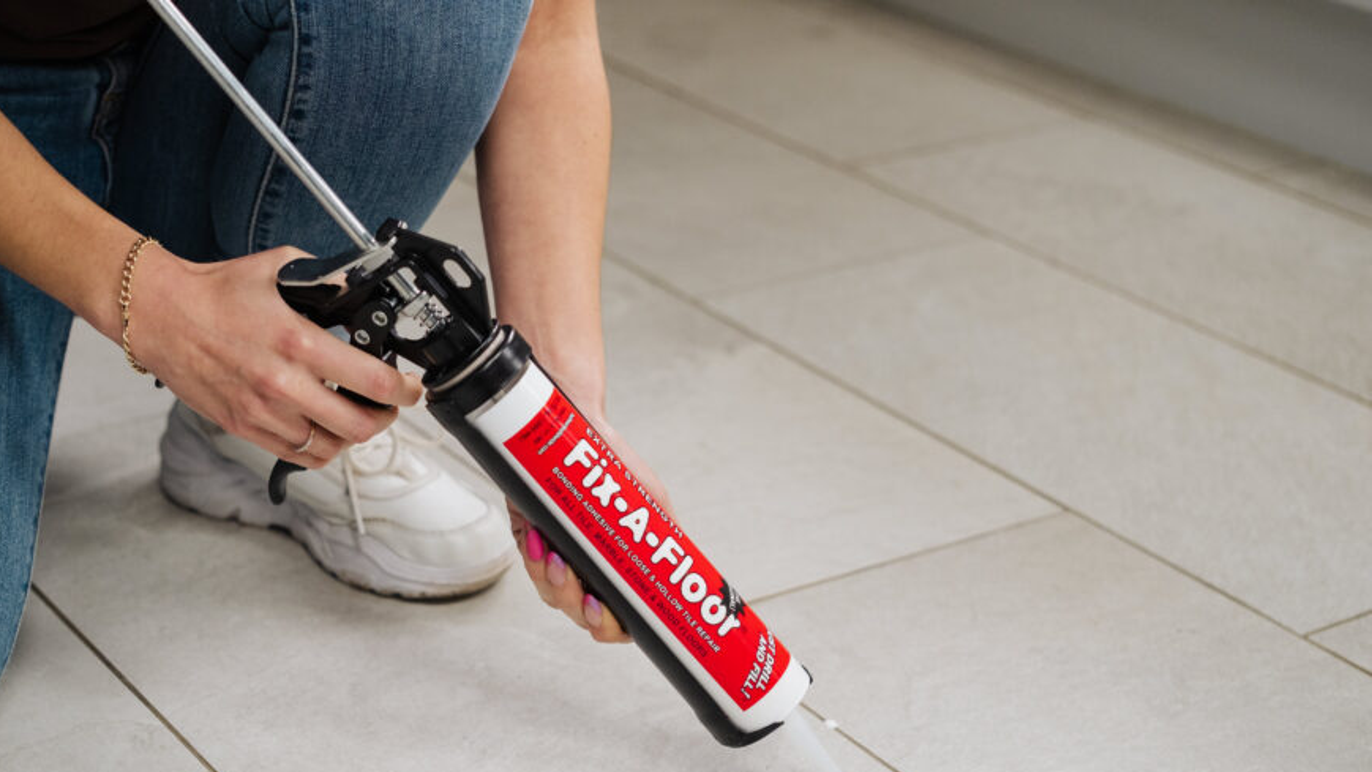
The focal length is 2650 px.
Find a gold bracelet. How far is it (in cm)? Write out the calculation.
Pixel: (128, 299)
Edge pixels: (133, 370), (139, 236)
Apparent size = sqrt((139 - 133)**2 + (370 - 236)**2) = 134 px
Physical size ~ 6.4 cm
Distance = focal length * physical size / apparent size = 2650 * 6.4 / 134 = 126.6 cm
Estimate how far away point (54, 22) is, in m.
1.388
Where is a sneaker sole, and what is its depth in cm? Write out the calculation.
Pixel: (305, 526)
Edge pixels: (163, 460), (482, 589)
Apparent size = sqrt((482 - 163)**2 + (589 - 460)**2) = 344 px
Physical size ~ 20.3 cm
Distance = focal length * physical size / apparent size = 2650 * 20.3 / 344 = 156.4 cm
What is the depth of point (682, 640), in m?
1.293
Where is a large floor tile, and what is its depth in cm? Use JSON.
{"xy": [416, 723], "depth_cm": 141.4}
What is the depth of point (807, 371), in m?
1.813
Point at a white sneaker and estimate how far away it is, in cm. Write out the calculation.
Pixel: (348, 507)
Edge pixels: (161, 453), (515, 554)
Apparent size = sqrt((515 - 161)**2 + (554 - 453)**2) = 368 px
Physical size ~ 21.1 cm
Distance = focal length * physical size / apparent size = 2650 * 21.1 / 368 = 151.9 cm
